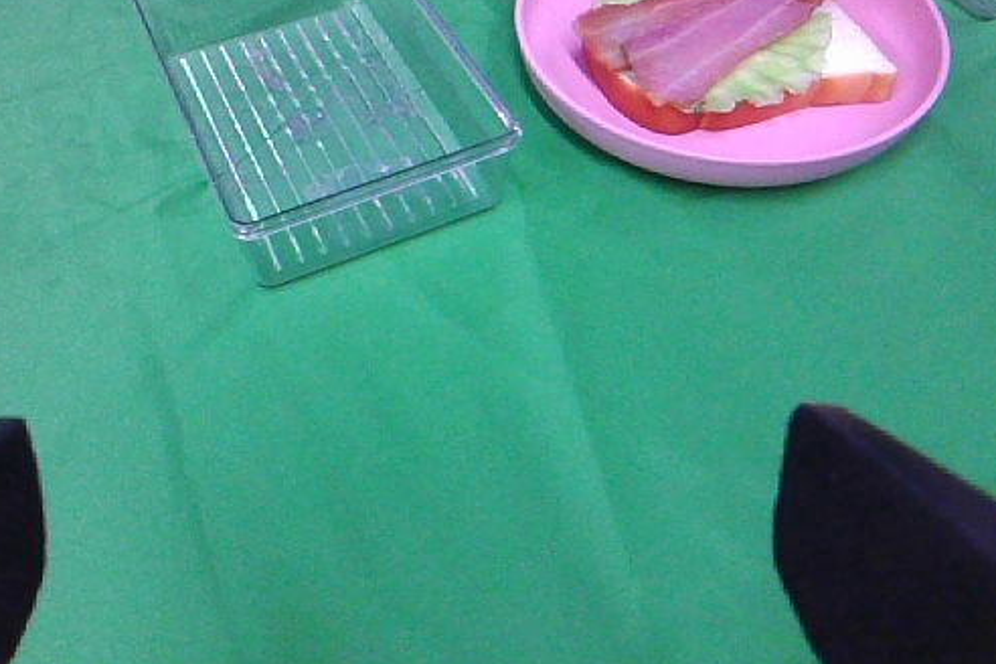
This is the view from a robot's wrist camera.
How far should I advance the hand so its fingertips are level with the plate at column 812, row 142? (Unit: cm)

36 cm.

lateral delta fingertips to the plate
(Unit: cm)

Right: 20 cm.

